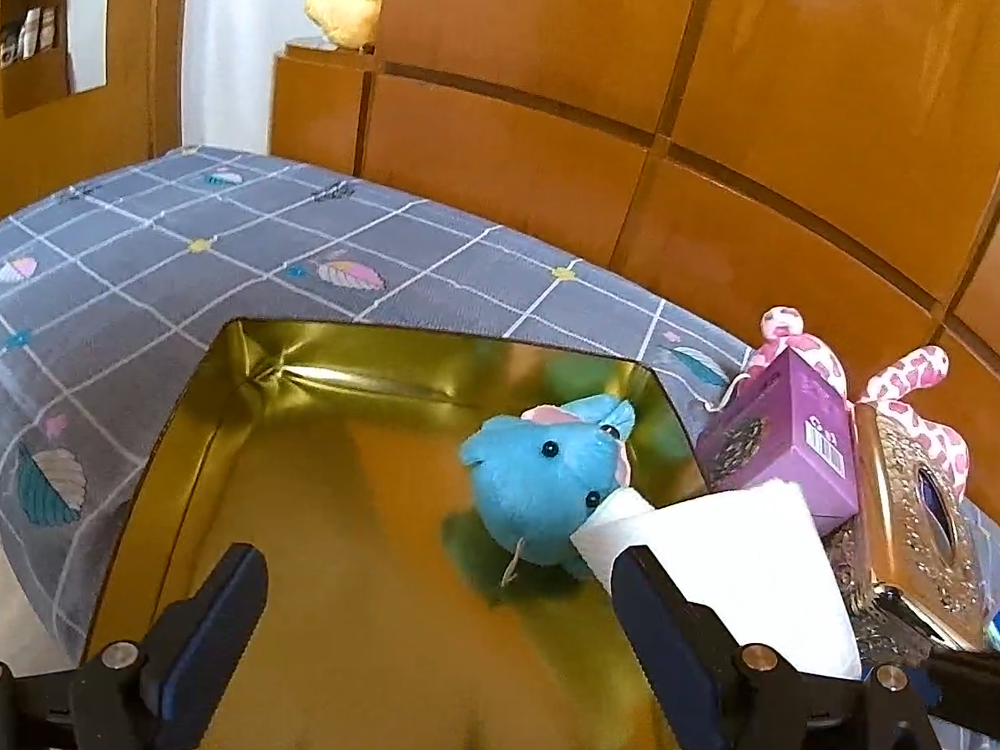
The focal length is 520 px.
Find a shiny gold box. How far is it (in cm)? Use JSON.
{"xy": [416, 724], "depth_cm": 18.9}
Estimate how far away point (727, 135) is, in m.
0.417
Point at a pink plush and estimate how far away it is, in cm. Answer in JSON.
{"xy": [783, 325], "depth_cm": 31.4}
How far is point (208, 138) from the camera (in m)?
1.563
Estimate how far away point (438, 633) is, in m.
0.221
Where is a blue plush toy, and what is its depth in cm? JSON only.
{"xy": [542, 468], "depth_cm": 23.1}
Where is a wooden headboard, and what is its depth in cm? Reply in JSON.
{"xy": [755, 68], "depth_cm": 35.9}
